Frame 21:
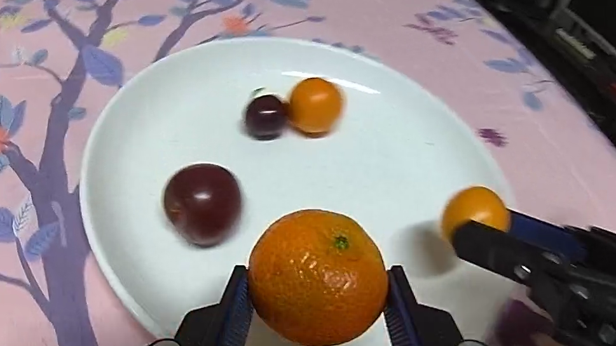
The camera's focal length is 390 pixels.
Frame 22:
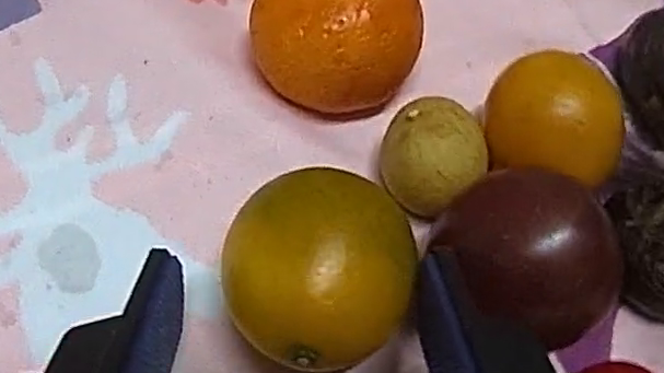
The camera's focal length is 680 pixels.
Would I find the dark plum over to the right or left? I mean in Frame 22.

right

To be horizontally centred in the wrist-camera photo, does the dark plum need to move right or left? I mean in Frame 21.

right

